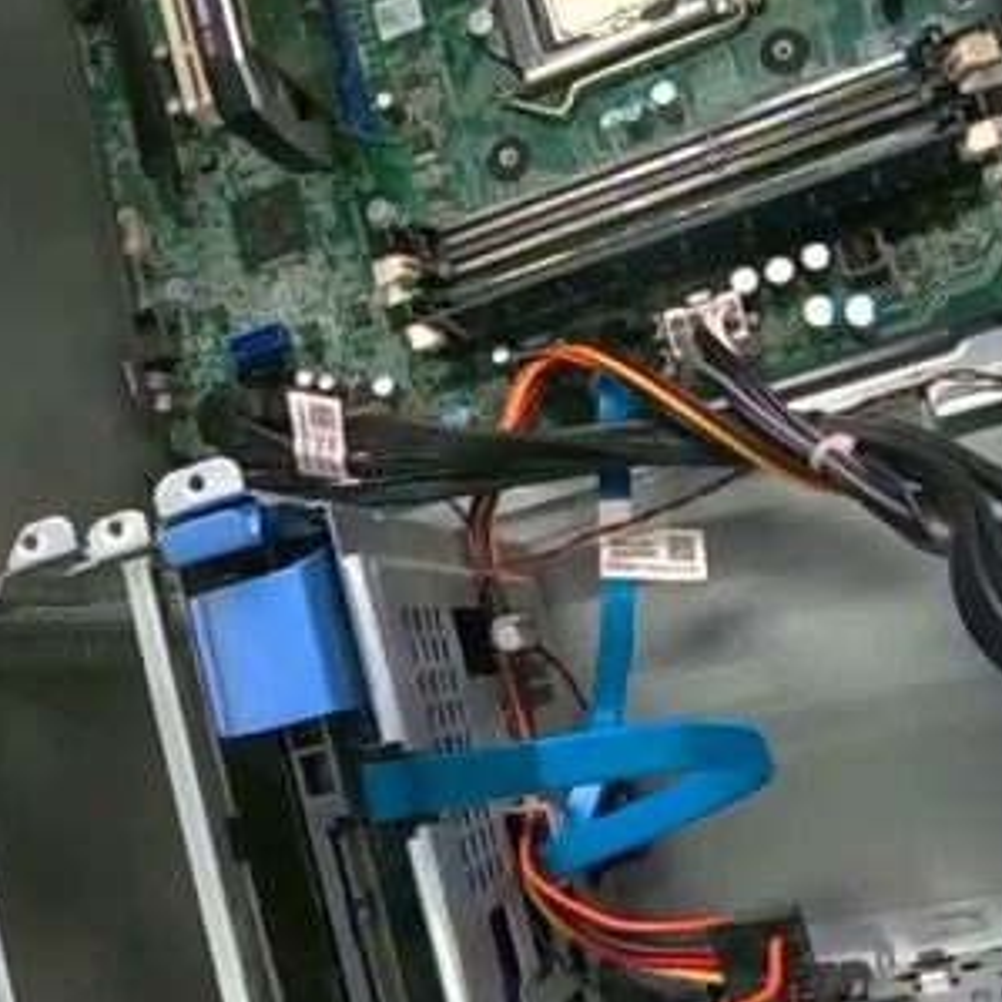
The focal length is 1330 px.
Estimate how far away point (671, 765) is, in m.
0.20
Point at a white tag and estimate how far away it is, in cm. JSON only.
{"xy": [631, 554], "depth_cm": 30.7}
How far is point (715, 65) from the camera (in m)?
0.34
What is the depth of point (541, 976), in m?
0.28
